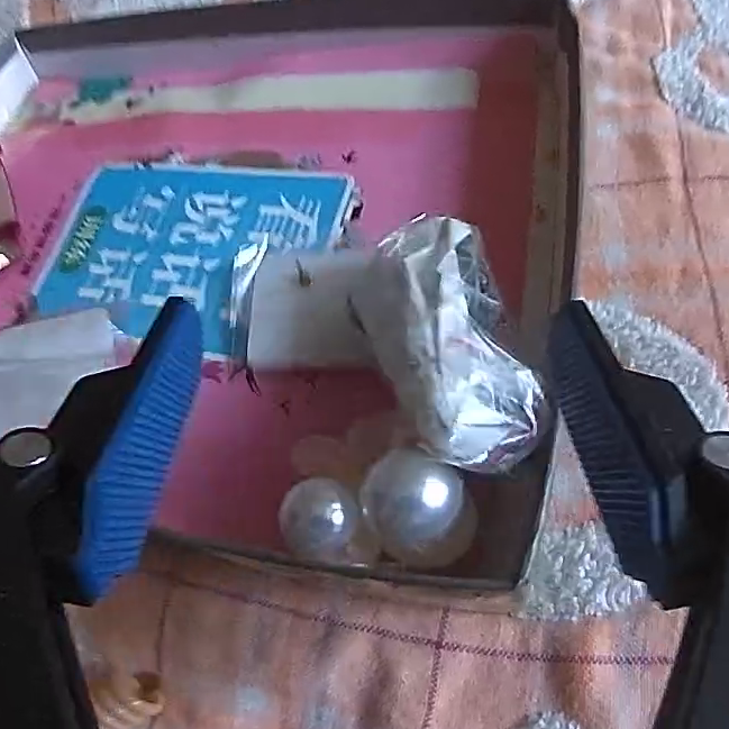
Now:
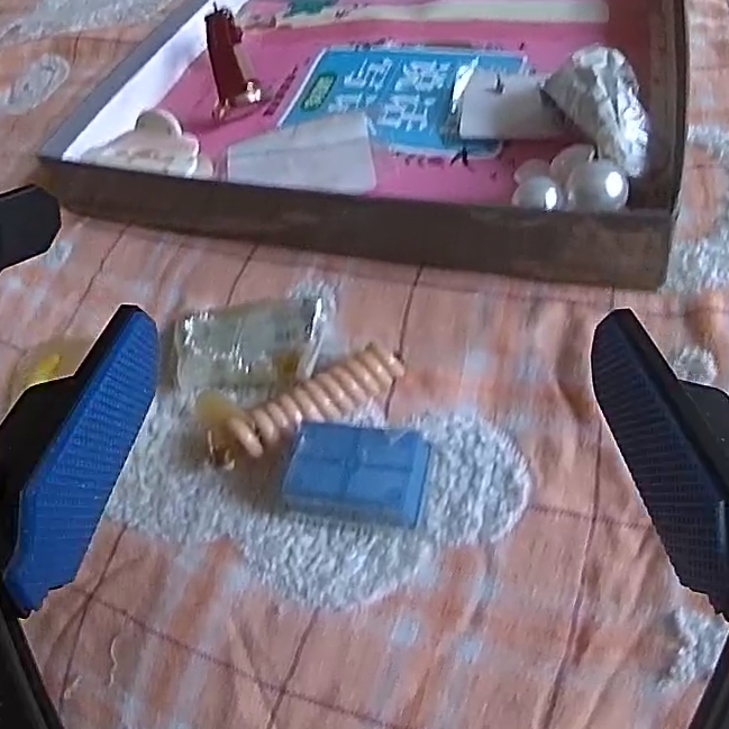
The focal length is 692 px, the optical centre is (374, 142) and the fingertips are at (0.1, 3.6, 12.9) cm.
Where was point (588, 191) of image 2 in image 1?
[390, 511]
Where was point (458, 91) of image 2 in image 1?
[244, 276]
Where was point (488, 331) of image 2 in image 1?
[265, 665]
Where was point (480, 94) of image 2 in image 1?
[273, 286]
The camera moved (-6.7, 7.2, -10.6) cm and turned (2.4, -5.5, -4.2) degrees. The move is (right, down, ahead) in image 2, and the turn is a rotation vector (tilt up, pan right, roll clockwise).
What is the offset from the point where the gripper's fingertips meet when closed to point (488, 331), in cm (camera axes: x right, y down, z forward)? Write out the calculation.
In image 1: (265, 665)
Lens distortion: too large to triangulate
Estimated depth ≈ 24.5 cm
Right of the camera ≈ 4.2 cm
Down from the camera ≈ 7.0 cm
From the fingertips = (right, down, depth) − fingertips = (4.2, 7.0, 24.5) − (0.1, 3.6, 12.9) = (4.1, 3.4, 11.6) cm
Between the fingers? no
